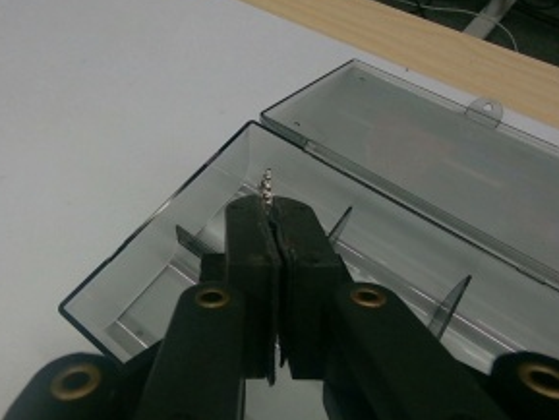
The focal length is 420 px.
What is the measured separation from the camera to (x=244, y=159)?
22.0 centimetres

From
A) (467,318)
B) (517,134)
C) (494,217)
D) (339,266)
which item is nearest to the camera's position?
(339,266)

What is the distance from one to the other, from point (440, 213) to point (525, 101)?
0.192m

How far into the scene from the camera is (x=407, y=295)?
0.209 meters

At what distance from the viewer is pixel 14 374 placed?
172mm

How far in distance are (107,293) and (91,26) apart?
0.790ft

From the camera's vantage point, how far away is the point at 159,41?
0.305m

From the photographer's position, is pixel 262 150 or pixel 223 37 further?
pixel 223 37

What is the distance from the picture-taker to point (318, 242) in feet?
0.281

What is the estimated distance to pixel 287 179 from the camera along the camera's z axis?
230 millimetres

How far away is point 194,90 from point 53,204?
0.119m

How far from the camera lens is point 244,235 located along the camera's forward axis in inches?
3.50

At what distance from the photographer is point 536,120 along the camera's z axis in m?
0.284

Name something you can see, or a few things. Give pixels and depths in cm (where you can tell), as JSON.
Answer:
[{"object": "clear grey plastic compartment box", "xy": [140, 266]}, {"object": "thin divider", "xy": [453, 299], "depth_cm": 19.3}, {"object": "tiny silvery metal screw", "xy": [265, 180]}]

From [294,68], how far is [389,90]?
0.216 feet

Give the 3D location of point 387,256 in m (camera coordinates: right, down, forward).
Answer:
(0.053, 0.023, 0.218)

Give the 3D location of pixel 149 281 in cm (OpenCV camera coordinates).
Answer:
(-6.3, 3.5, 19.9)
